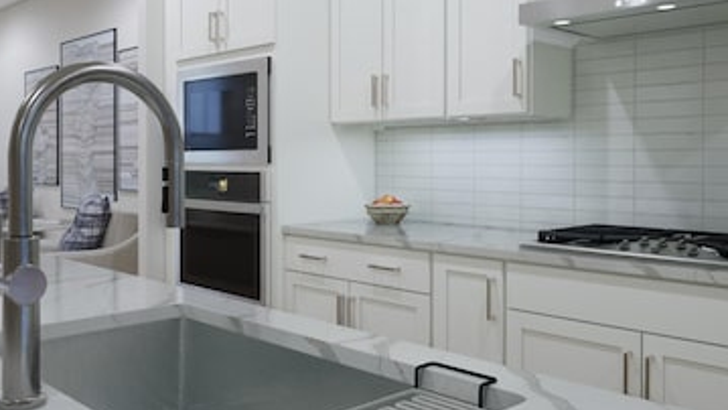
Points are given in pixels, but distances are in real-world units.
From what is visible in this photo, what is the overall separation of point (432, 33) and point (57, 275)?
5.78 feet

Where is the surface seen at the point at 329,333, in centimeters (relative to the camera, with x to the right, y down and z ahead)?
(-6, 22, 127)

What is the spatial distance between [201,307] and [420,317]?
4.36 ft

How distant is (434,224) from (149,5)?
1.81 metres

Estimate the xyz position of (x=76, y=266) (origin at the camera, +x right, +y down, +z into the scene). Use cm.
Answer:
(-78, 17, 195)

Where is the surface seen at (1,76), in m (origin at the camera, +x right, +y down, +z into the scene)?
(-3.39, -1.20, 6.57)

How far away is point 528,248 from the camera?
7.79ft

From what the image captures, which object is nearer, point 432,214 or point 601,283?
point 601,283

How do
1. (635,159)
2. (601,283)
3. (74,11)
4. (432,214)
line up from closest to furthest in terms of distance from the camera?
1. (601,283)
2. (635,159)
3. (432,214)
4. (74,11)

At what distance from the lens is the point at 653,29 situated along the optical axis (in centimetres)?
261

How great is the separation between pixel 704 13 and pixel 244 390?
1.86m

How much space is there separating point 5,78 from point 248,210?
4.48 meters

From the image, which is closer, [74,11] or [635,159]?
[635,159]

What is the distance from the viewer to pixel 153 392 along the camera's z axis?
1402mm

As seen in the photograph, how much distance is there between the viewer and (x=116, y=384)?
53.7 inches

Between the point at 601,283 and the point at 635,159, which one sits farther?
the point at 635,159

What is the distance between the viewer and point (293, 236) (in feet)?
10.2

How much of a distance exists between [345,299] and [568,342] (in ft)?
3.13

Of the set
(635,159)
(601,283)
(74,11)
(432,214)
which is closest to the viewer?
(601,283)

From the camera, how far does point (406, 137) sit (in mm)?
3435

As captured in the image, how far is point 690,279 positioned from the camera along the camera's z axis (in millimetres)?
1989

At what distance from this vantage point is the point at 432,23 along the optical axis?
293 cm

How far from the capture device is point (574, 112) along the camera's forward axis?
288 cm
